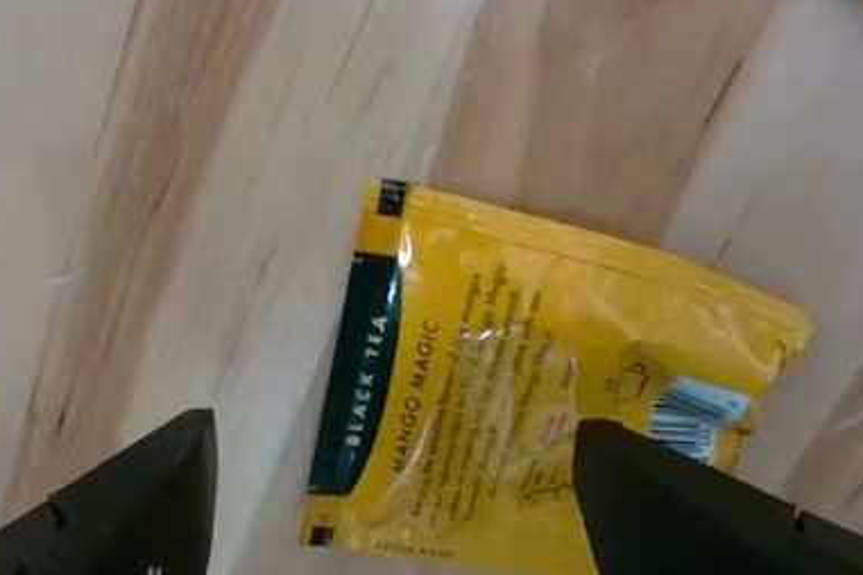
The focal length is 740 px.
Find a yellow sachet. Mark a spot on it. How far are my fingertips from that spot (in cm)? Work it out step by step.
Where the fingertips would meet: pixel (407, 447), depth ≈ 11.0 cm
Yellow sachet: pixel (526, 324), depth ≈ 11.7 cm
Forward = object depth − fingertip depth = 11.7 − 11.0 = 0.7 cm
Right of the fingertips ≈ 2.0 cm
Down from the fingertips ≈ -1.8 cm
Total distance = √(forward² + right² + down²) = √(0.7² + 2.0² + (-1.8)²) = 2.8 cm
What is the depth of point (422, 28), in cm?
10.5
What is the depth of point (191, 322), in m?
0.120
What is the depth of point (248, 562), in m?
0.138
